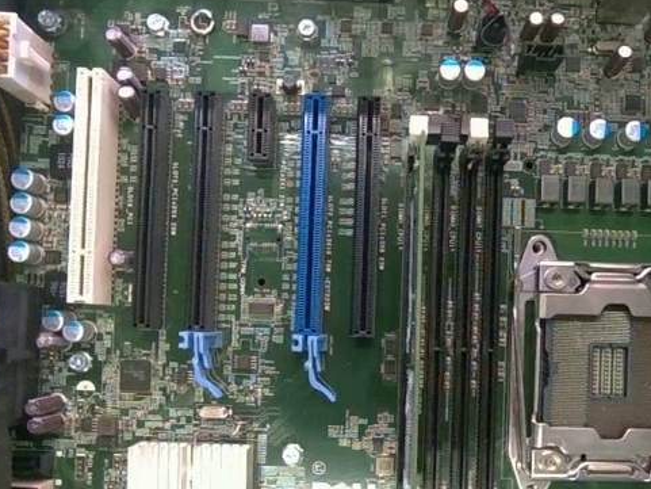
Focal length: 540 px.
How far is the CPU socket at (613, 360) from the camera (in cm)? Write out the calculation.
Real size ≈ 8.3 cm
Opposite edges: (612, 479), (615, 264)
Size in the image = √((615 - 612)² + (479 - 264)²) = 215 px
Distance from the camera = focal length × real size / size in the image = 540 × 8.3 / 215 = 20.8 cm
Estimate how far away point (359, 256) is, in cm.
20.4
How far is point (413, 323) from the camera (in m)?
0.205
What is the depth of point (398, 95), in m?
0.208
